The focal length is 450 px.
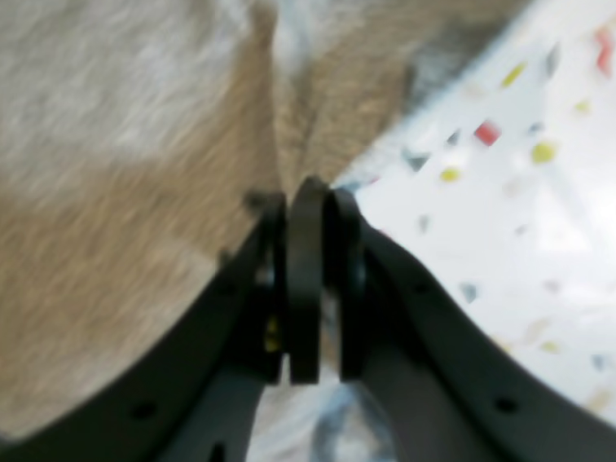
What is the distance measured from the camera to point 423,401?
0.218 feet

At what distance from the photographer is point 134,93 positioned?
0.656ft

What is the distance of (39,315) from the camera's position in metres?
0.21

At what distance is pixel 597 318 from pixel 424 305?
0.519 ft

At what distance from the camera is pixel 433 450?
0.214 feet

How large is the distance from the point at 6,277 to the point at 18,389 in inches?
2.11

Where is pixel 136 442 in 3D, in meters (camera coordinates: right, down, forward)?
(-0.020, 0.024, 0.052)

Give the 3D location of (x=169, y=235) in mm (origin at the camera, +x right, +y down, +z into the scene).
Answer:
(-63, 2, 206)

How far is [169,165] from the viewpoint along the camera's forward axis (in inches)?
8.00

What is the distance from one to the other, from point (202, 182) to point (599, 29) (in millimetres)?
182

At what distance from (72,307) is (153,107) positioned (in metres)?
0.10

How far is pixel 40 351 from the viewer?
8.34 inches

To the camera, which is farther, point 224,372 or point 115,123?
point 115,123

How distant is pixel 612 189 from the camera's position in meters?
0.19

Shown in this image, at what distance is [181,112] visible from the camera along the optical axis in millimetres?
201

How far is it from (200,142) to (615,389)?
214mm

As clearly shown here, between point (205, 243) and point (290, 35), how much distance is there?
0.10 metres

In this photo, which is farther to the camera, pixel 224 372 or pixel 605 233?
pixel 605 233

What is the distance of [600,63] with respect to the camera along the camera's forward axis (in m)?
0.18

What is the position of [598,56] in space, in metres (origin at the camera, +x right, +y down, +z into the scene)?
(0.122, -0.073, 0.184)
